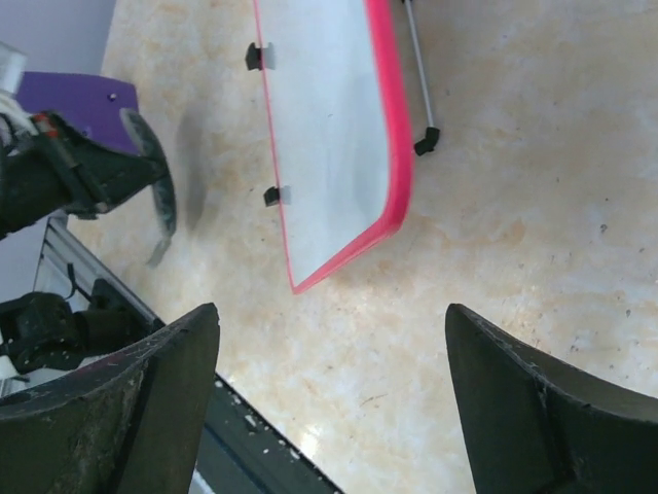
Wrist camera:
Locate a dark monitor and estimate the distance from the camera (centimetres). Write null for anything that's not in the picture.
null
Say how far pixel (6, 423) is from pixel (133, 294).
62.5 cm
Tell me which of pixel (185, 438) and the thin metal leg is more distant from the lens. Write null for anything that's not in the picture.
the thin metal leg
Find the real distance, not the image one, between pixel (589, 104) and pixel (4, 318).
60.2 cm
